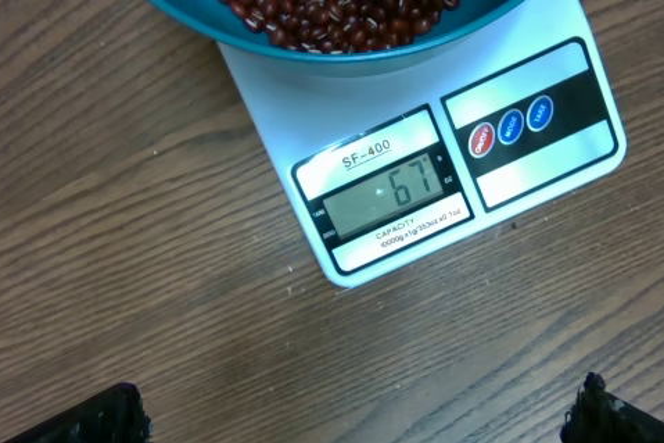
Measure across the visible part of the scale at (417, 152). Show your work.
Actual size ≈ 15.1 cm
Opposite edges: (278, 170), (590, 34)
Size in pixels = √((590 - 278)² + (170 - 34)²) = 340 px
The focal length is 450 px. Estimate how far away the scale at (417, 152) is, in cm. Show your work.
Depth = focal length × actual size / size in pixels = 450 × 15.1 / 340 = 20.0 cm
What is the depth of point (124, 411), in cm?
8.8
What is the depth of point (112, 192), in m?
0.222
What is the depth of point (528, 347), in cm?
22.7
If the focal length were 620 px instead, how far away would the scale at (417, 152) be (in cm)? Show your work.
Depth = focal length × actual size / size in pixels = 620 × 15.1 / 340 = 27.5 cm
